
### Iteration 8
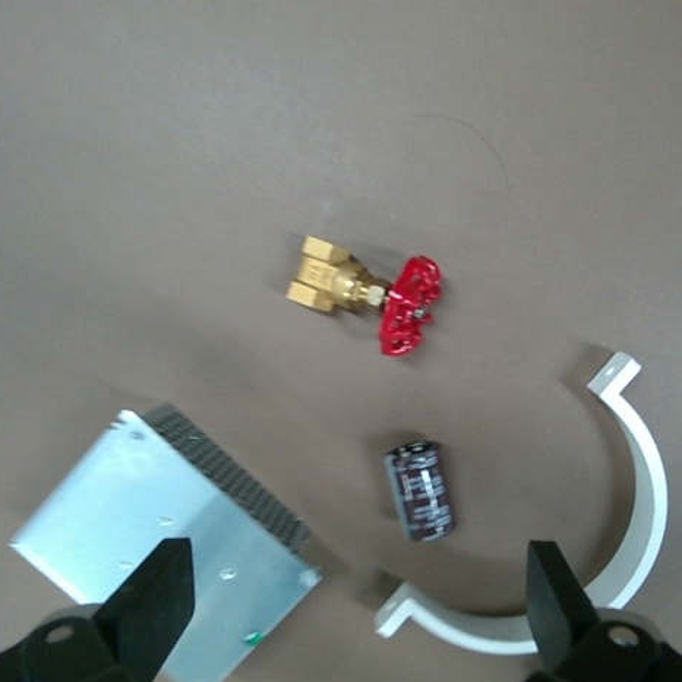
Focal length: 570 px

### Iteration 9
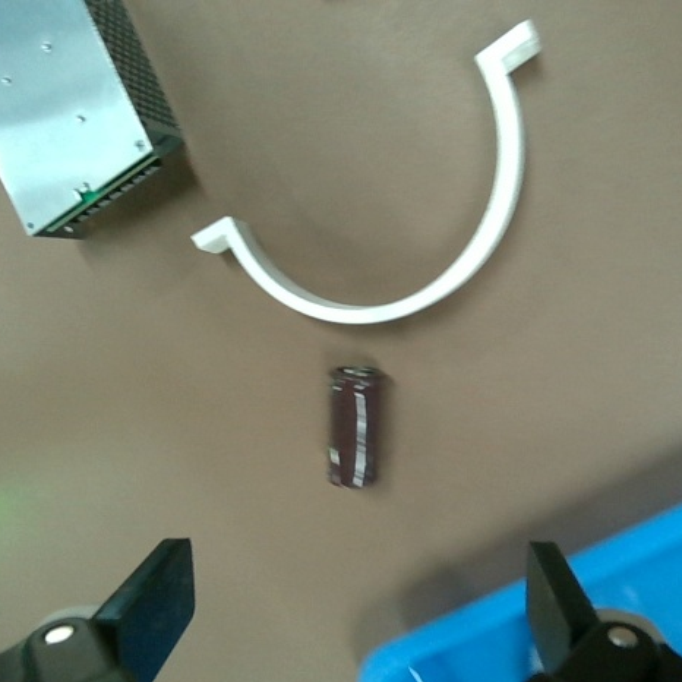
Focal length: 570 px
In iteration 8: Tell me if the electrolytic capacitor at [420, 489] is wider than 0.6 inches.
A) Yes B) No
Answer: A
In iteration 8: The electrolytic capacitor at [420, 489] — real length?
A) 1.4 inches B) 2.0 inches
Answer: B
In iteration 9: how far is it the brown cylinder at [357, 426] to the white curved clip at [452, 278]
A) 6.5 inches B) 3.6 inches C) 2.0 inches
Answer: B
